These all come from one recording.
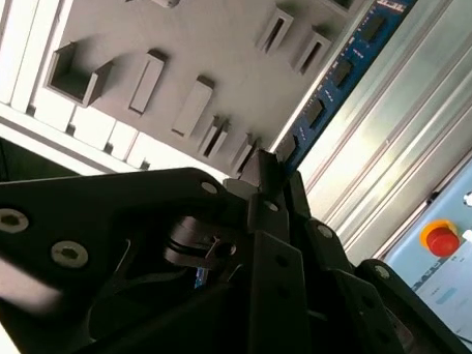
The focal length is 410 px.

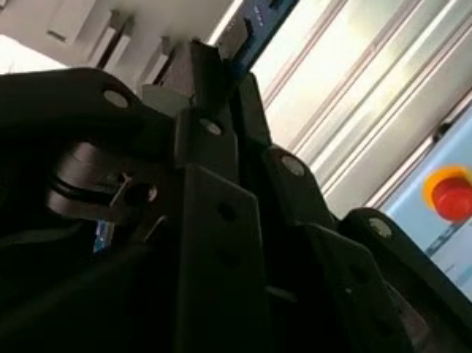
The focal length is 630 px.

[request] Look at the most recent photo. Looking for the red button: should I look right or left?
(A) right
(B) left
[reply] A
